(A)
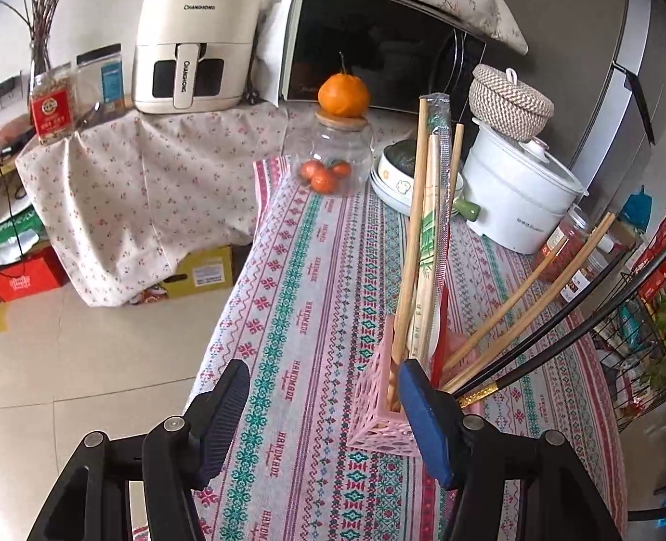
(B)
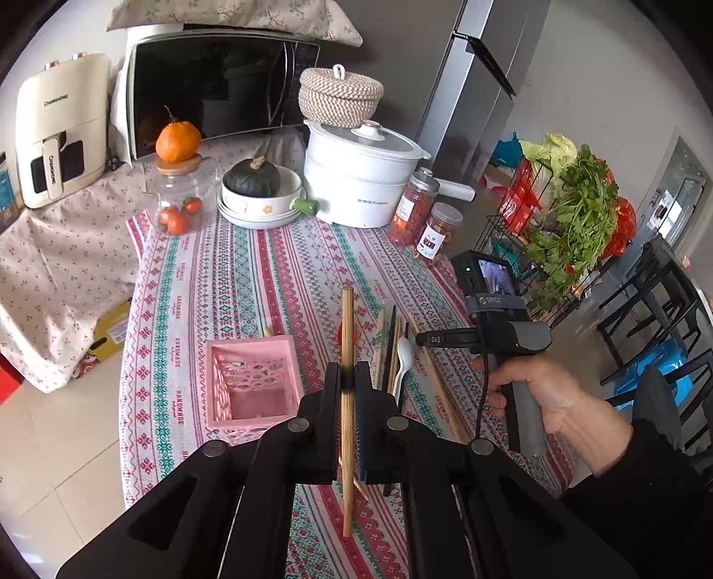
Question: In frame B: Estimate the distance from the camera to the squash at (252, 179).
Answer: 16.6 in

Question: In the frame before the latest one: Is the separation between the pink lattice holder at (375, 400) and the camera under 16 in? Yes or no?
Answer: yes

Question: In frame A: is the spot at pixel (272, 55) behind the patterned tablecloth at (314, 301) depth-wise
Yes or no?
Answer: yes

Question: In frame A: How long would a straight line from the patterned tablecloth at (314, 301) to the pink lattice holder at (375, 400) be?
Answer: 6.8 in

